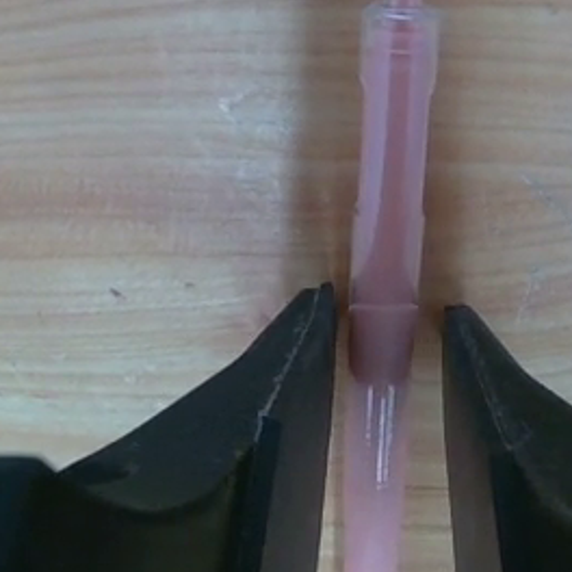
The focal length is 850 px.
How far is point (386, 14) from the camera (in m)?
0.132
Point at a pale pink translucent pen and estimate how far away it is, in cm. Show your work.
Position in the image: (397, 27)
Edges: (351, 296), (416, 300)
Apparent span = sqrt((416 - 351)^2 + (300 - 296)^2) = 65 px
Physical span ≈ 1.1 cm
Distance = focal length * physical span / apparent span = 850 * 1.1 / 65 = 14.4 cm
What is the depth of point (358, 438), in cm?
15.7
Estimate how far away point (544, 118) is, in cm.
13.8
